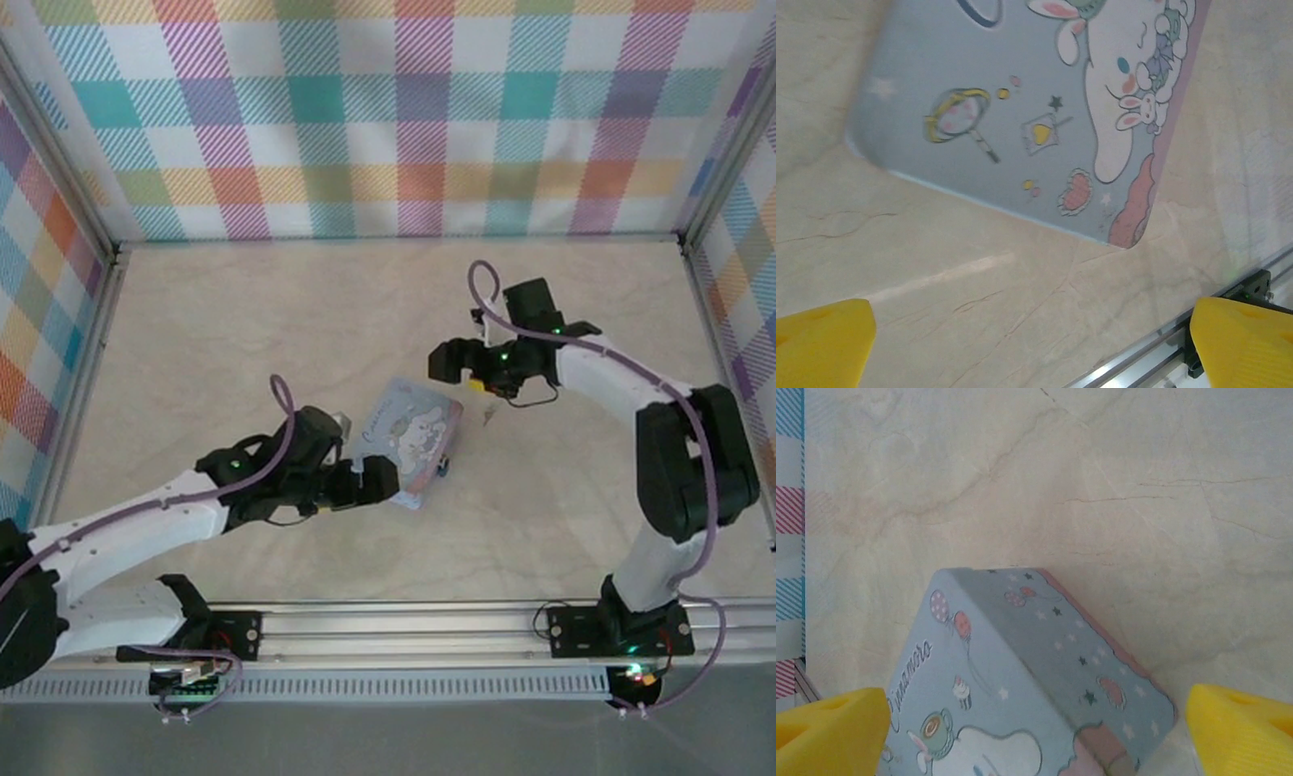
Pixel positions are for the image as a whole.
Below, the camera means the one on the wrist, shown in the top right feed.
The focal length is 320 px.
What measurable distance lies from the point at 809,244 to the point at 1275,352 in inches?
6.41

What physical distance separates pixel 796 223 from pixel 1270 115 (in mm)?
496

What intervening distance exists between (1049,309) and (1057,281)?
0.80 inches

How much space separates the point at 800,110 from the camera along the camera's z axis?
0.129 metres

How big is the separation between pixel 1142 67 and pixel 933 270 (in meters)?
0.143

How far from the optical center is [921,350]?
0.171 metres

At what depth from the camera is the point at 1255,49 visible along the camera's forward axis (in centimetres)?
35.4

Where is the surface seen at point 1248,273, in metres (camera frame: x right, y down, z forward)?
(0.287, 0.103, 0.412)

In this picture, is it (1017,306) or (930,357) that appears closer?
(930,357)

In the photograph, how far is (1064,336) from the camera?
232mm

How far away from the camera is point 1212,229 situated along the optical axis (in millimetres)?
343

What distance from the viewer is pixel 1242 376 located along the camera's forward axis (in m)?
0.073

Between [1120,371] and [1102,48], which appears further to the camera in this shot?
[1120,371]

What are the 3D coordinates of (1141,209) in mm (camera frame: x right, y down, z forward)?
(52, 6, 147)

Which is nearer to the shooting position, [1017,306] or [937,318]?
[937,318]

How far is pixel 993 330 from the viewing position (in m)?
0.196

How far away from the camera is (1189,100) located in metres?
0.290
